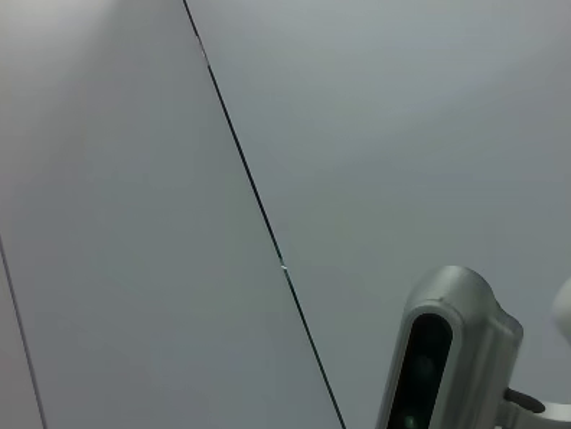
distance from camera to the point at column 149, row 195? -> 85.0cm.
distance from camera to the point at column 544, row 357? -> 84.5cm.
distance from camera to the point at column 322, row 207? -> 98.2cm.
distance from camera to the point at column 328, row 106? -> 99.6cm.
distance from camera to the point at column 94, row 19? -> 92.4cm.
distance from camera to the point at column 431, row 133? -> 92.9cm.
